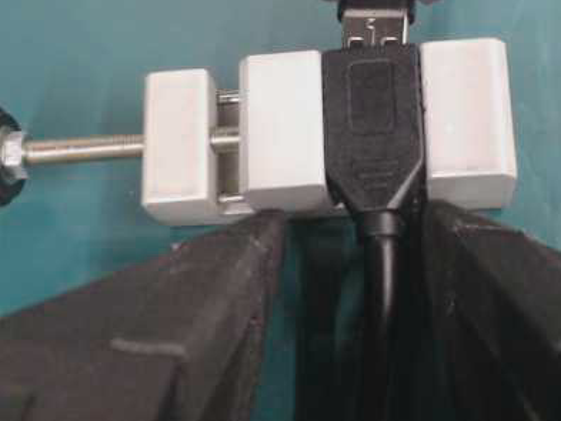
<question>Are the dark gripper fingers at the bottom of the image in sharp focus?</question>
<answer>No, the dark gripper fingers at the bottom of the image appear blurry.</answer>
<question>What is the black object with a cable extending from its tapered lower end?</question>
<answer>It is a black cable connector that appears to be of the USB type.</answer>
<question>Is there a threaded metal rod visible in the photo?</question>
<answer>Yes, a threaded metal rod is visible at the left side of the photo.</answer>
<question>How long would a straight line from the female connector at (374, 129) to the white block at (467, 114) be?</question>
<answer>14 mm</answer>
